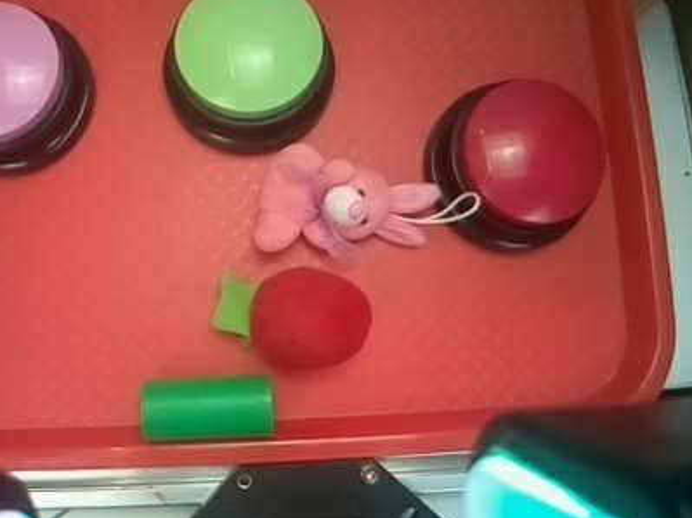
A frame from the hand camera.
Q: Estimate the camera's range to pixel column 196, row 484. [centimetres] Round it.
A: About 27cm from the camera.
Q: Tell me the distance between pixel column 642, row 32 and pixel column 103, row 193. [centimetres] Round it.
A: Approximately 31cm.
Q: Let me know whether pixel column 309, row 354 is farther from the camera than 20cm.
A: Yep
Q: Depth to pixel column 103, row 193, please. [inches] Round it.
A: Close to 11in.
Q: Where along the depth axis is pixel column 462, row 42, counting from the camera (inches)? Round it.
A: The depth is 13in.
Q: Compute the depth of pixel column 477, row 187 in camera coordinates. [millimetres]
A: Looks like 279mm.
